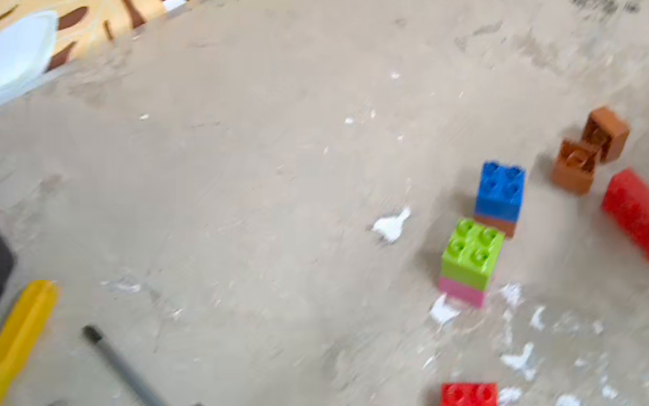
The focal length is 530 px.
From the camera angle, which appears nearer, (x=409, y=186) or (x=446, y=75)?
(x=409, y=186)

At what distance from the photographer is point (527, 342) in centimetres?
32.9

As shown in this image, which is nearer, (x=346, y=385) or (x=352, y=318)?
(x=346, y=385)

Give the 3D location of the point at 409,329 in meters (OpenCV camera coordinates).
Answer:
(0.056, 0.074, 0.347)

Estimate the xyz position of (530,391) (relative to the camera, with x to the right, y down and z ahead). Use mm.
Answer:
(123, 105, 312)

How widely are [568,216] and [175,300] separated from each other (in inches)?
10.83

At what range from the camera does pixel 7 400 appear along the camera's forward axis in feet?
1.17

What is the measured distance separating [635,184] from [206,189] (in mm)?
318

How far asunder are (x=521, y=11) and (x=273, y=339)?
1.366 feet

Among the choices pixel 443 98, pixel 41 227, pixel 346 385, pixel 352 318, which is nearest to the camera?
pixel 346 385

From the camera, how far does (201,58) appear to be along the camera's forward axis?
0.54 m

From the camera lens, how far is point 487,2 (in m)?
0.57

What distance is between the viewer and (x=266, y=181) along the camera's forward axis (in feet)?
1.42

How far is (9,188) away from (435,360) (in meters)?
0.33

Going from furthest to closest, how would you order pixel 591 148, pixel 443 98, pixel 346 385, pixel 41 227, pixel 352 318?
pixel 443 98, pixel 41 227, pixel 591 148, pixel 352 318, pixel 346 385

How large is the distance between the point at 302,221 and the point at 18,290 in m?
0.17

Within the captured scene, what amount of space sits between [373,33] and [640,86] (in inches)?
10.86

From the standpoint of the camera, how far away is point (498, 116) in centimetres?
45.3

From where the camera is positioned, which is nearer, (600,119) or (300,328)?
(300,328)

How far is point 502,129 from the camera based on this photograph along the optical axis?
0.44 meters

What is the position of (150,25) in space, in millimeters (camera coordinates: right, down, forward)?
(-168, -173, 597)

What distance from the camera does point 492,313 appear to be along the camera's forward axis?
0.34m

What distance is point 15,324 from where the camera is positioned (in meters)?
0.37
